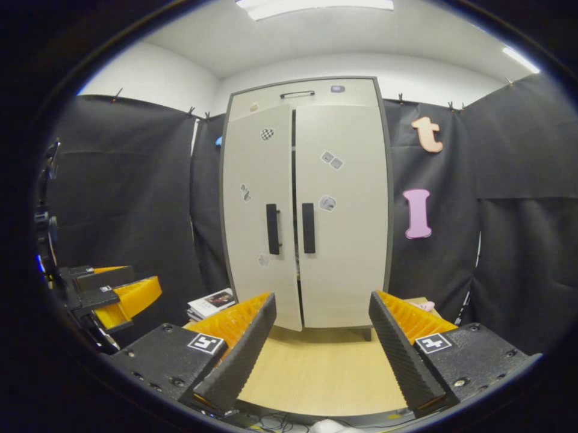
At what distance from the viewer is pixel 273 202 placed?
507mm

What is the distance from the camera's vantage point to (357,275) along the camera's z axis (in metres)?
0.509

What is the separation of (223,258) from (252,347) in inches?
49.06

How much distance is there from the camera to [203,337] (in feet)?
0.231

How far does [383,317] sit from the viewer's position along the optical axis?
0.320 feet

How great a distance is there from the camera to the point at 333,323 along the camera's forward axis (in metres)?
0.532

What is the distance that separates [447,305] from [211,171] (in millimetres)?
1934

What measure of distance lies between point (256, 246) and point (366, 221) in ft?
1.046

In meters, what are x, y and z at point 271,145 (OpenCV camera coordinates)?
(-0.054, -0.221, 0.499)

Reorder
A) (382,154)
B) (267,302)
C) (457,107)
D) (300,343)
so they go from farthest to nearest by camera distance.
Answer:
(457,107) > (300,343) > (382,154) > (267,302)

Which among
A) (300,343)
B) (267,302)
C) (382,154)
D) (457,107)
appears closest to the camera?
(267,302)

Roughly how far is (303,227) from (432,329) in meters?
0.440

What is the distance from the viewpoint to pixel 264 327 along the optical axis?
0.367 feet

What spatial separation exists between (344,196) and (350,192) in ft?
0.061

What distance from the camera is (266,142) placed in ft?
1.659

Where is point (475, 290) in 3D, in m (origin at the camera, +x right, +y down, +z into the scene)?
(1.187, 0.558, 0.712)

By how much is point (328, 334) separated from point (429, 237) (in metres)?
0.829

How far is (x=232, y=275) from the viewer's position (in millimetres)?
612

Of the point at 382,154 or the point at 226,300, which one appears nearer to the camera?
the point at 382,154

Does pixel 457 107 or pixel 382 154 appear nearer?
pixel 382 154

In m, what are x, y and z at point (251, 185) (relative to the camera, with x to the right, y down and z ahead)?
(-0.107, -0.099, 0.539)

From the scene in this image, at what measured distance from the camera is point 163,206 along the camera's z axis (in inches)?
38.93

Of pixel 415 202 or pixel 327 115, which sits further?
pixel 415 202
